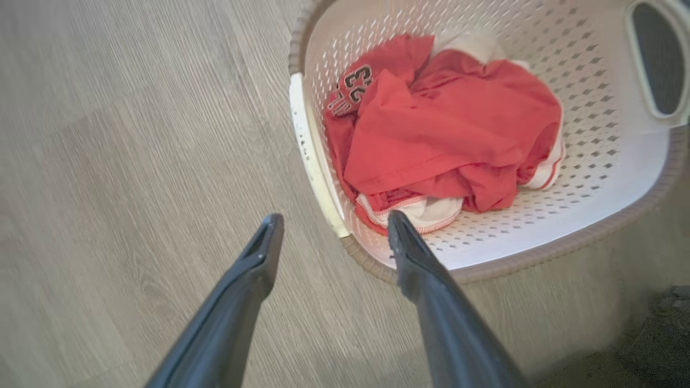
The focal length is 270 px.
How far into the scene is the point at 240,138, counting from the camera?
~33.3 centimeters
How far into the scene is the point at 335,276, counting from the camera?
~34.0 centimeters
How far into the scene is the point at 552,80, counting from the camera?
~27.3 centimeters
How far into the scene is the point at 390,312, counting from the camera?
~34.5 centimeters
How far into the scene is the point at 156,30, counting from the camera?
~33.2 centimeters
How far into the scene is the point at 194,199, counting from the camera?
~33.0 centimeters
